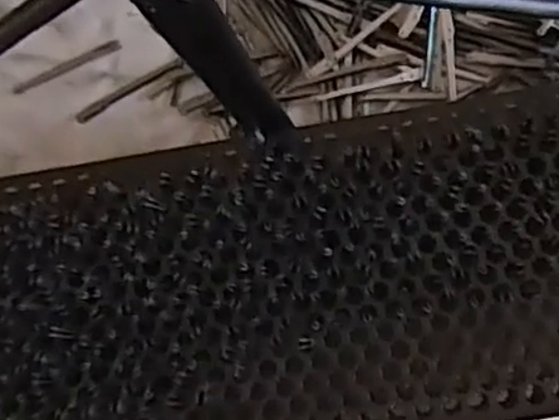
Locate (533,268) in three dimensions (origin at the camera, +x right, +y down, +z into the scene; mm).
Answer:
(109, 25, 311)

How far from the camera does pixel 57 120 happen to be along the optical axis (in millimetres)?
458

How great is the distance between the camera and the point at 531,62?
38.9 cm

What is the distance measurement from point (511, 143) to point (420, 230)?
5.5 cm

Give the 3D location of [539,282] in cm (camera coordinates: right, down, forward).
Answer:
(11.1, 3.1, 30.9)

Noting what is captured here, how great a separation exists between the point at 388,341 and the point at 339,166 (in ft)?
0.269

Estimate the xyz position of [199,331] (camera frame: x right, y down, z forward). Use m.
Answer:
(-0.034, 0.054, 0.339)

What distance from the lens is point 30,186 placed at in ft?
1.218

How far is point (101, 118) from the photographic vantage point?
44.9 centimetres

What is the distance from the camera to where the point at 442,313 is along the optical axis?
12.41 inches

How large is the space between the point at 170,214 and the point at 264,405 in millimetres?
94

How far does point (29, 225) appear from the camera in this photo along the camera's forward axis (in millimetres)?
357

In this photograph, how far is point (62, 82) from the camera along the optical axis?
457 millimetres

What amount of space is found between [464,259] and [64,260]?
6.95 inches

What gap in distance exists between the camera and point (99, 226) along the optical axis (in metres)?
0.350

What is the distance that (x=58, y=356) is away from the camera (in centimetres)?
34.3
